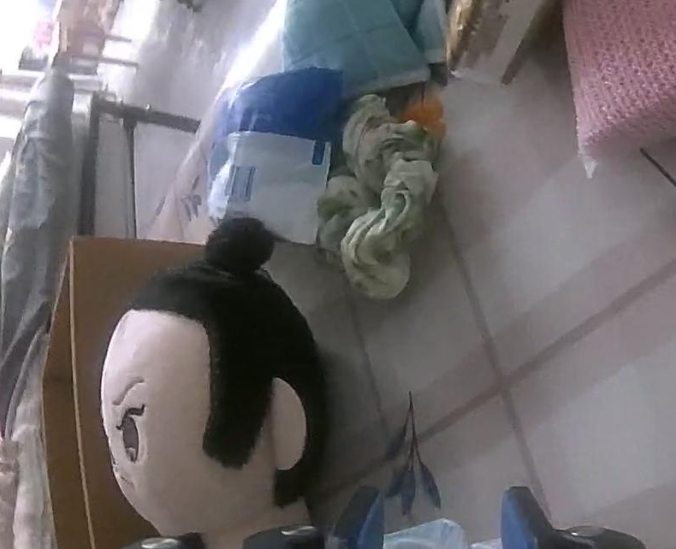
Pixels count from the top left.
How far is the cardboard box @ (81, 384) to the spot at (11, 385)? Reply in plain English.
Around 71.1 centimeters.
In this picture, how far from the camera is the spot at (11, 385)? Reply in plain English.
I'd say 96.1 centimeters.
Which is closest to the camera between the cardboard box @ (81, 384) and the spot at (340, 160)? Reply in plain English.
Closer: the spot at (340, 160)
